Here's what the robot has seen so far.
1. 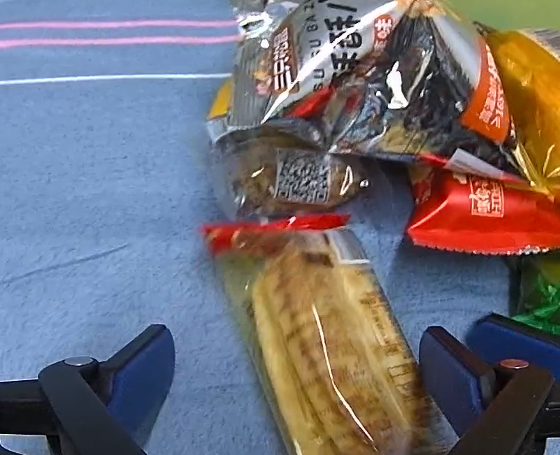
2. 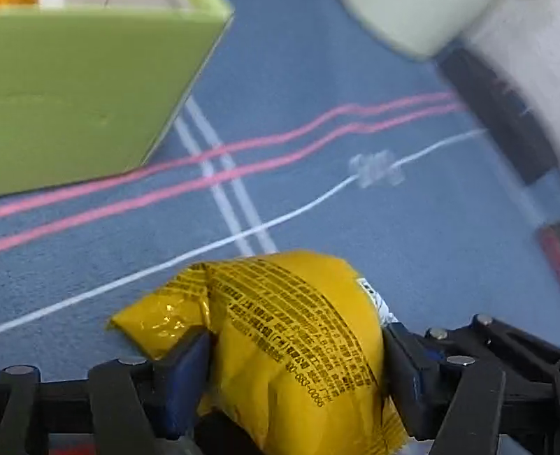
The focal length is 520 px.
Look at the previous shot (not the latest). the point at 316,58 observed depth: 6 inches
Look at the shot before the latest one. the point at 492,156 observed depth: 7 inches
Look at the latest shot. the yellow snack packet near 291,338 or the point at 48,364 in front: the yellow snack packet near 291,338
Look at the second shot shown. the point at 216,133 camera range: 11 inches
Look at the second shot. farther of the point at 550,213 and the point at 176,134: the point at 550,213
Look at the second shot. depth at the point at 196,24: 7 inches
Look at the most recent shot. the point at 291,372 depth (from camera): 5 inches
